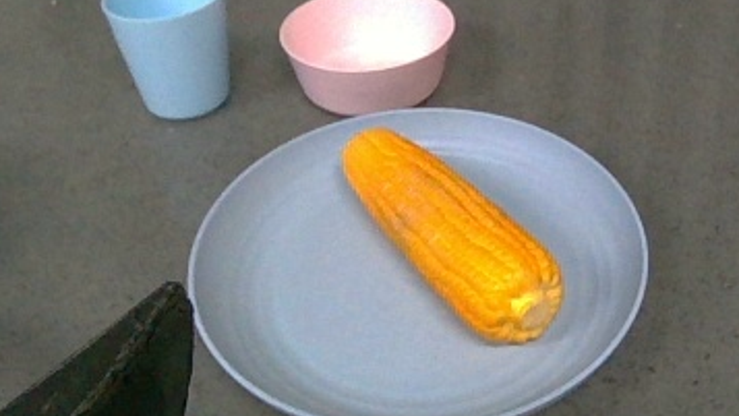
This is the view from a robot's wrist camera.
The approach-axis offset between the TCP and the corn at pixel (446, 228) is 9.3 inches.
To be in line with the corn at pixel (446, 228), the fingertips should slide 0.6 inches to the left.
